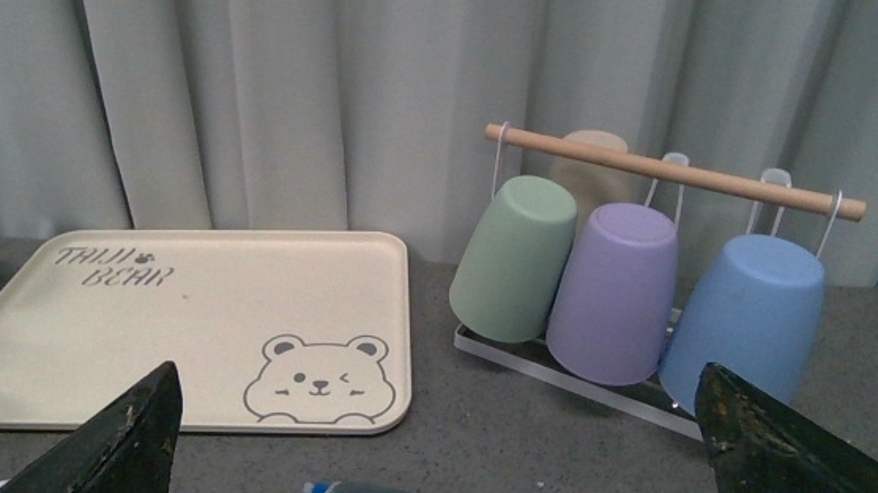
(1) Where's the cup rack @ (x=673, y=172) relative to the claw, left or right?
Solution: right
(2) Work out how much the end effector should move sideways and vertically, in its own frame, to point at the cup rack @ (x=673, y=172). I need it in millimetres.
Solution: right: 201, down: 110
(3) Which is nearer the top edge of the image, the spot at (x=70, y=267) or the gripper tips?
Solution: the spot at (x=70, y=267)
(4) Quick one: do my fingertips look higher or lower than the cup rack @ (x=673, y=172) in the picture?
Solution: lower
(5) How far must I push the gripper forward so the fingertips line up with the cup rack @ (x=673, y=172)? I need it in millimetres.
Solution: 327
